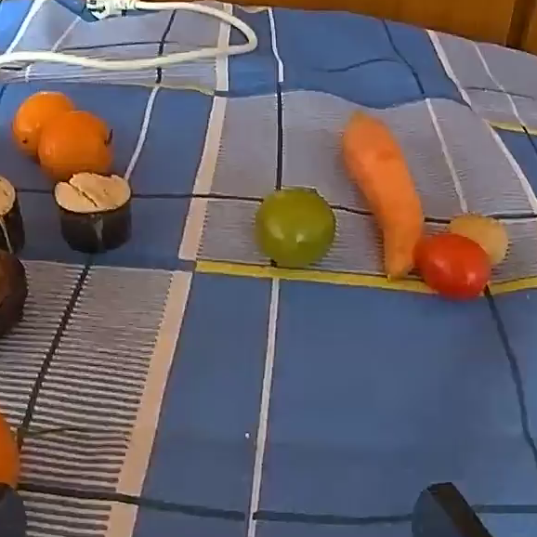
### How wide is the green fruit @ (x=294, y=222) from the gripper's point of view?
about 3.2 centimetres

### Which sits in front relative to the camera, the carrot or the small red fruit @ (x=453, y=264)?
the small red fruit

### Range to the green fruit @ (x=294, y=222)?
about 22.4 centimetres

